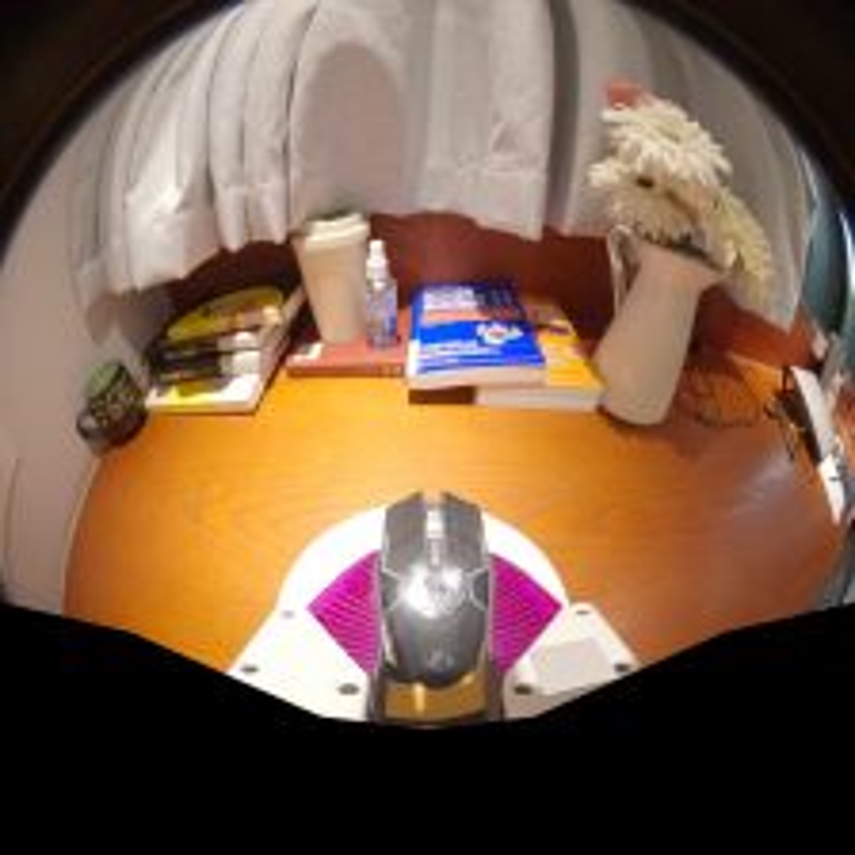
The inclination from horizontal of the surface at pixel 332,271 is 81 deg.
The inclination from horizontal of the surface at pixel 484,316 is 6 deg.
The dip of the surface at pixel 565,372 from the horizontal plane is 2 deg.
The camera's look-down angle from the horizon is 48 deg.
